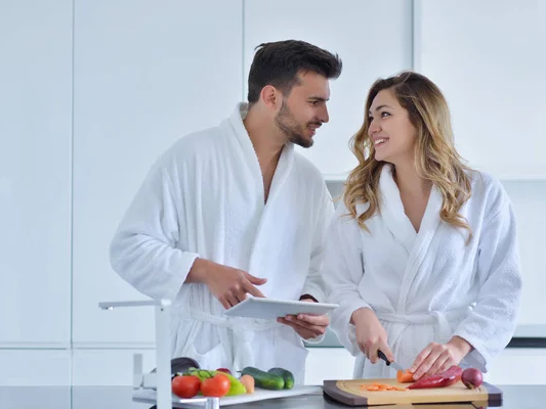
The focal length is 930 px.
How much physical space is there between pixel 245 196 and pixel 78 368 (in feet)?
4.50

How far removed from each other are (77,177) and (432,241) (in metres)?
1.66

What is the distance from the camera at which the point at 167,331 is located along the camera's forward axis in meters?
1.63

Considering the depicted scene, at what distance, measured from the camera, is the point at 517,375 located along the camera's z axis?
3.67 meters

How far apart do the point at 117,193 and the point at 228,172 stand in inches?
44.6

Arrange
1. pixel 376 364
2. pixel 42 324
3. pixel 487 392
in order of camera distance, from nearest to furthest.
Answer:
pixel 487 392
pixel 376 364
pixel 42 324

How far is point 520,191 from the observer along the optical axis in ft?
13.6

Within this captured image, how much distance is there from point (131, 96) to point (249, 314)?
168 centimetres

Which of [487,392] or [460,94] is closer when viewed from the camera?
[487,392]

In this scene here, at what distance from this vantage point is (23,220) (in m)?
3.67

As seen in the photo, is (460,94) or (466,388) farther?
(460,94)

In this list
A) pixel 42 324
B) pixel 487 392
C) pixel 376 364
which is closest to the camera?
pixel 487 392

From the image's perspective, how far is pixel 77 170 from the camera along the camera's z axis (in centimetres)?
368

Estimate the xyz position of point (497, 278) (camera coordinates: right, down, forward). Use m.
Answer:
(0.60, 0.20, 2.51)

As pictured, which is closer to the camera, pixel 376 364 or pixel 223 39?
pixel 376 364

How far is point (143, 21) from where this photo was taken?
3703mm

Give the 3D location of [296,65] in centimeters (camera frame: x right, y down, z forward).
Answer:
(7, -41, 276)

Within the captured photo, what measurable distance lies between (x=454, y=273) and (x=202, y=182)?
2.45ft

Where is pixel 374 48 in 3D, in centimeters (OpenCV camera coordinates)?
(40, -62, 372)

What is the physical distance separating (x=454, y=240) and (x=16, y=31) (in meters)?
2.06

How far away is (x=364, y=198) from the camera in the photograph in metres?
2.71

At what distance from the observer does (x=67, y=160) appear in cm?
368

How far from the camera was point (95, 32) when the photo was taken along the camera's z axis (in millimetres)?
3698
